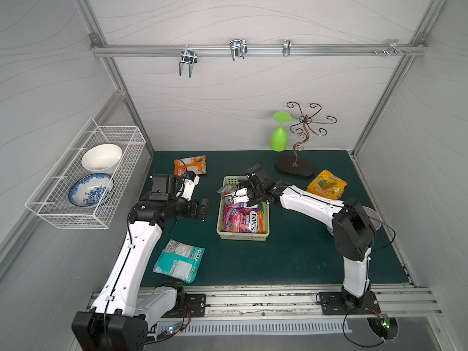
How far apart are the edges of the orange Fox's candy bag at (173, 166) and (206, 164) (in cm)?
17.5
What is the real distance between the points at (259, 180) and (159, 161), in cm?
73.3
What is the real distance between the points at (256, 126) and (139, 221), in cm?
81.0
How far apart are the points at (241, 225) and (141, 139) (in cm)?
51.6
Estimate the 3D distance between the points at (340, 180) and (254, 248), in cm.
54.4
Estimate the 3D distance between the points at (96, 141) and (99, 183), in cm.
18.3
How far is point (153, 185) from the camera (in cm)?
57.0
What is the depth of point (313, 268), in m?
0.835
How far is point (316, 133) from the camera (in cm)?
85.5
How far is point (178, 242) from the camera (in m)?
0.882
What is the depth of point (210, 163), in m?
1.187
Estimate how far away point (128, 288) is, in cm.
40.3
